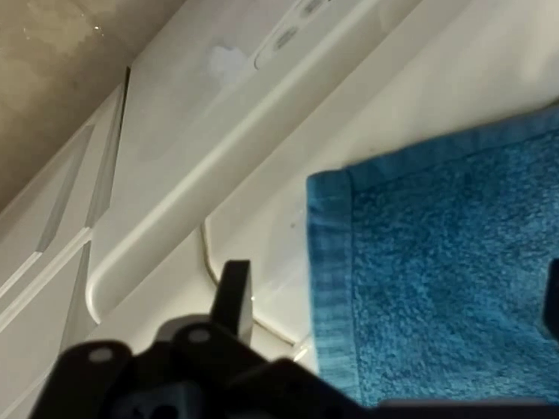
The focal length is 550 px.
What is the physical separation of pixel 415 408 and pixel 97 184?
0.415 metres

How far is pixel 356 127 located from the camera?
0.577 feet

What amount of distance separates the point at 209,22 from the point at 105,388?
1.704 feet

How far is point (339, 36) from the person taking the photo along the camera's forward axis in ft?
0.770

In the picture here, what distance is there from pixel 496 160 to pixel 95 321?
0.604 feet

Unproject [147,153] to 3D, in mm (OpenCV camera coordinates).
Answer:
(-89, -38, 375)

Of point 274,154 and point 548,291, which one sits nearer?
point 548,291

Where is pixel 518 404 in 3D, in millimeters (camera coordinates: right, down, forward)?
(42, 34, 95)

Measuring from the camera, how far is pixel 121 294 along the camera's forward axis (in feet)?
0.809

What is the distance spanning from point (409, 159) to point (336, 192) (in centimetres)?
2.5

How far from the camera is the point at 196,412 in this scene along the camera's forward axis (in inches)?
4.59

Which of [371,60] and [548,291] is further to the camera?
[371,60]

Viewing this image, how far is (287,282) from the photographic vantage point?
178 millimetres

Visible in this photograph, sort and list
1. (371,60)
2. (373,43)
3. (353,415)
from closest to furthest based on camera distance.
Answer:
(353,415) < (371,60) < (373,43)

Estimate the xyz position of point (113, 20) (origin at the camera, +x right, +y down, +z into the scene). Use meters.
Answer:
(-0.290, -0.332, 0.978)

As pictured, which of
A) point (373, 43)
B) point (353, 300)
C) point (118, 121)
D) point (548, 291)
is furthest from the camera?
point (118, 121)

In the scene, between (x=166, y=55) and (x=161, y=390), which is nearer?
(x=161, y=390)

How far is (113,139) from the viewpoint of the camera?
57.2cm

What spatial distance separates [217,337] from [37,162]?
1056 millimetres

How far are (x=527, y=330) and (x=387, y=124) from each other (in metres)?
0.102

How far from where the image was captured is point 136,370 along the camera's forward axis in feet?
0.366

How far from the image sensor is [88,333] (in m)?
0.246

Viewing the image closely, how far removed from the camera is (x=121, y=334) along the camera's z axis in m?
0.202
